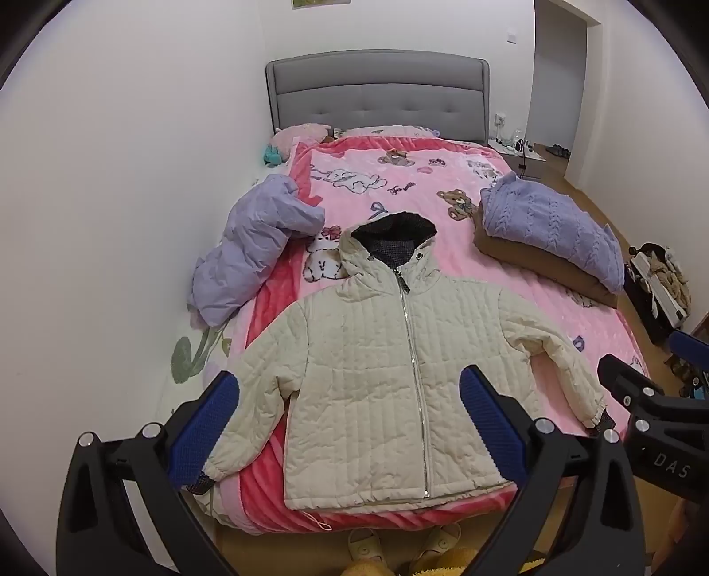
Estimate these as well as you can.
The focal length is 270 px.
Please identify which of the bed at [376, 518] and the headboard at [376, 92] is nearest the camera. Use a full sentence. Between the bed at [376, 518] and the headboard at [376, 92], the lens is nearest to the bed.
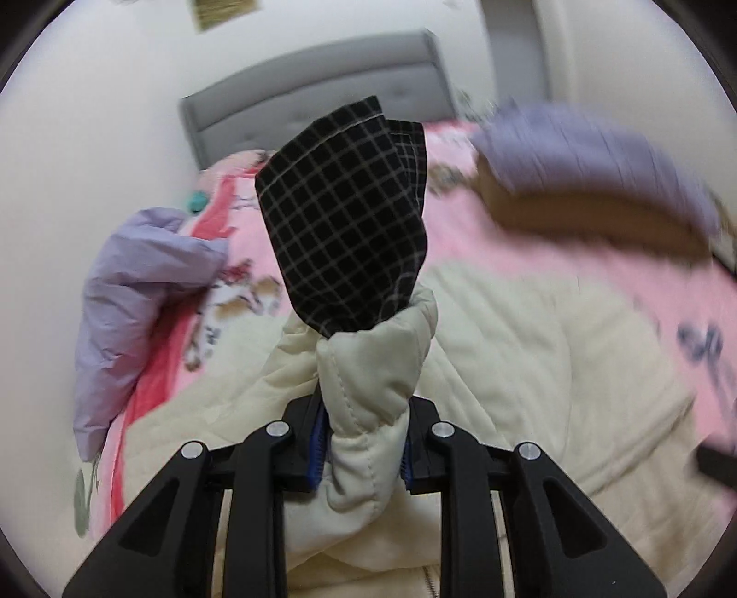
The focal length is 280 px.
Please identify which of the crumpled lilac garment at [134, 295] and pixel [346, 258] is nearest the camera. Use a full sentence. Between the crumpled lilac garment at [134, 295] and pixel [346, 258], the lens is nearest to pixel [346, 258].
